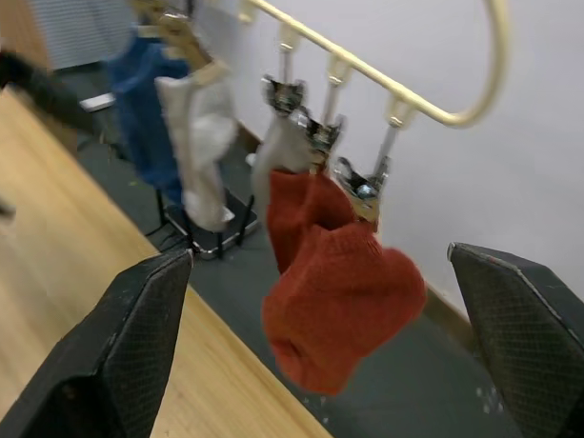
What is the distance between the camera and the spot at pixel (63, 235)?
37.2 cm
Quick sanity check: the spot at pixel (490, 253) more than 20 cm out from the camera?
no
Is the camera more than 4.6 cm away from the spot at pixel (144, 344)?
yes
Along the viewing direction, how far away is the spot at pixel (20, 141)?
45.8 cm
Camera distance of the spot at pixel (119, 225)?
39.0 cm
